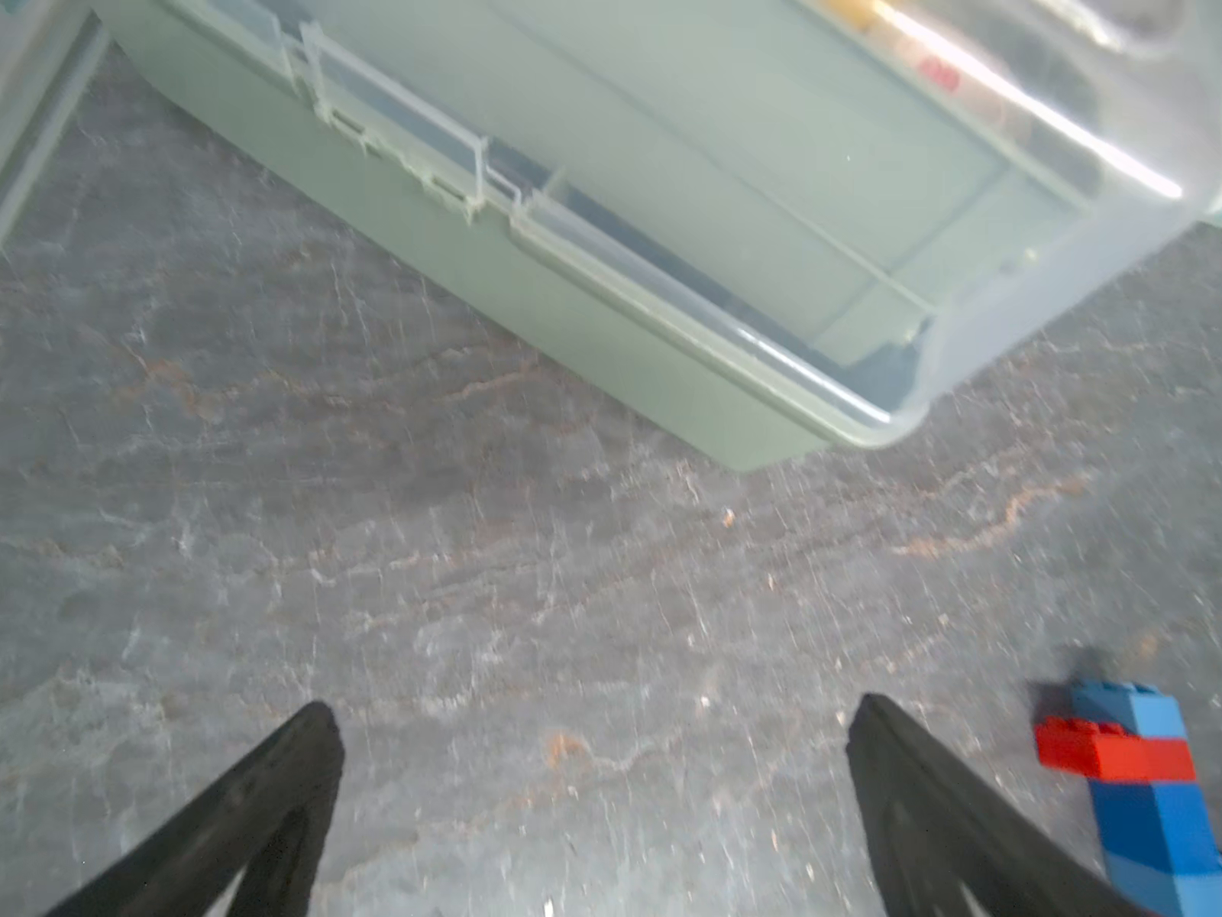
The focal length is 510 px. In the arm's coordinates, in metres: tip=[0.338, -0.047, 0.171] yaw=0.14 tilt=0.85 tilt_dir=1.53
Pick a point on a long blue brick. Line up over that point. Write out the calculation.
Long blue brick: at (1152, 819)
Where the gripper would land: (519, 685)
Error right in the image ≈ 0.330 m
Error up in the image ≈ -0.064 m
Image right, in the arm's axes = (cos(yaw), sin(yaw)) = (cos(0.14), sin(0.14)) = (0.990, 0.140)
Image up, in the arm's axes = (-sin(yaw), cos(yaw)) = (-0.140, 0.990)
Move = error right · image right + error up · image up = 0.330 · (0.990, 0.140) + (-0.064) · (-0.140, 0.990) = (0.336, -0.017) m
Goal = tip + move = (0.338, -0.047) + (0.336, -0.017) = (0.674, -0.064) m
Distance to move = √(0.336² + (-0.017)²) = 0.336 m
Lined up to begin with (within 0.02 m)? 0.336 ≥ 0.02, so no
